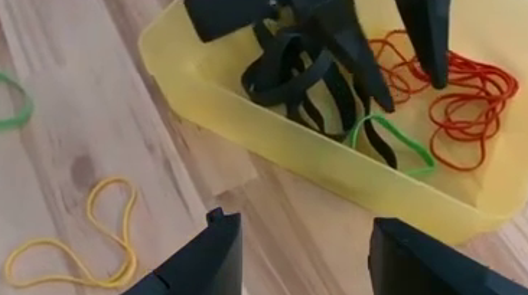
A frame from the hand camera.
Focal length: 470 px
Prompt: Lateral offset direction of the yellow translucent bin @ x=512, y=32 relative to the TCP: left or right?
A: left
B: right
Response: B

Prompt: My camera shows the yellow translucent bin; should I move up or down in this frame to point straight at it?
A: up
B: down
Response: A

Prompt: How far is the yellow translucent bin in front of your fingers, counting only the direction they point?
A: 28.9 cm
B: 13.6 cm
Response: A

